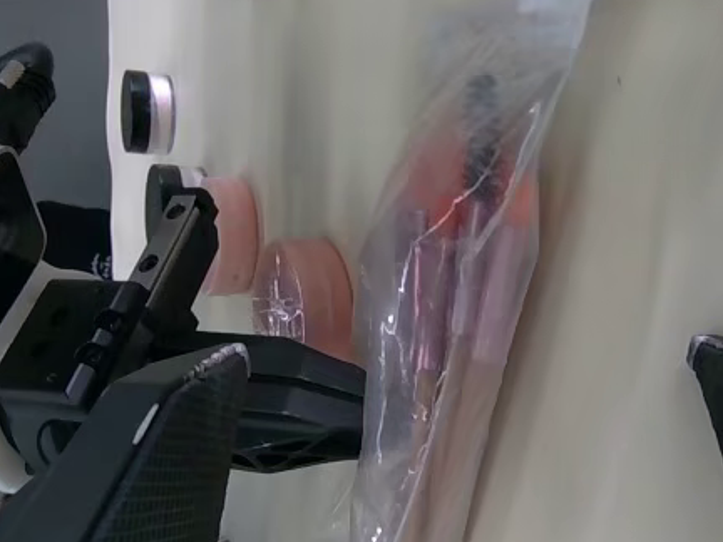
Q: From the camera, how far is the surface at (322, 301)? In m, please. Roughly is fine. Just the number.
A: 0.21
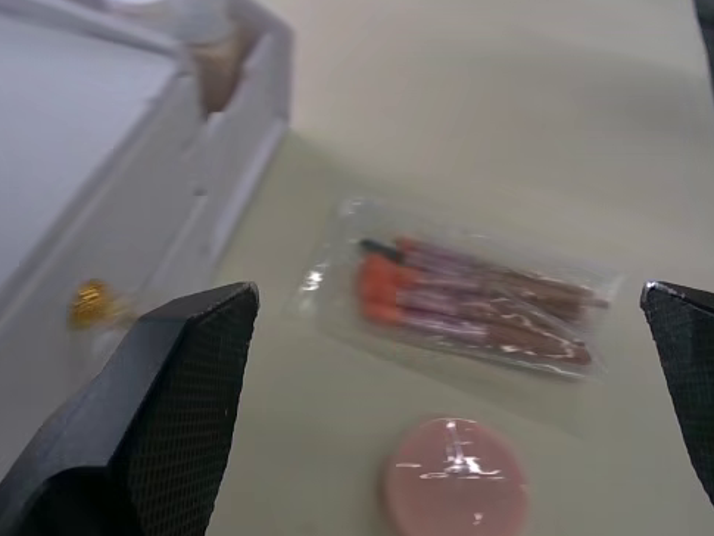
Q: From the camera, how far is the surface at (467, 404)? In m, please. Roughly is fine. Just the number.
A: 0.25
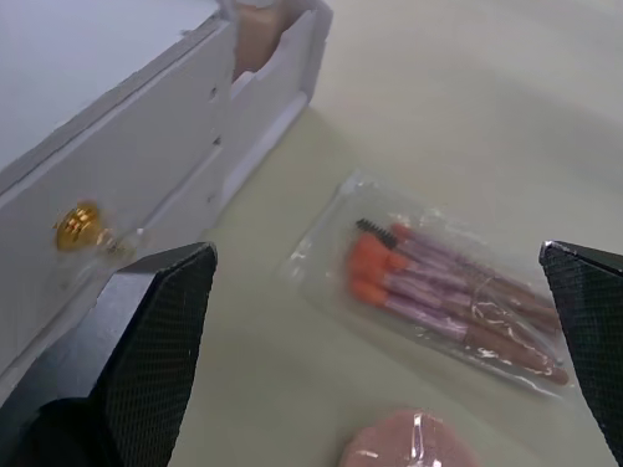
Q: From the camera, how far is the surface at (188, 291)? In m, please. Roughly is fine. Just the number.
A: 0.09
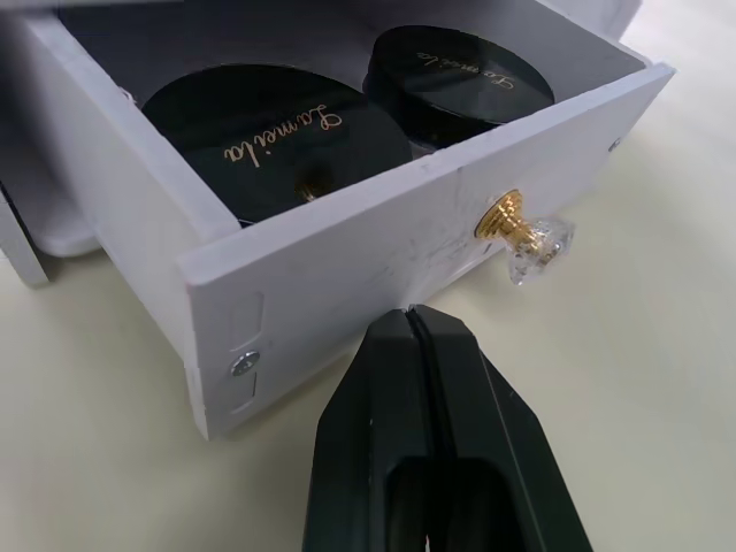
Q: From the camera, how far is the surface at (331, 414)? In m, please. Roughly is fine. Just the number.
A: 0.07
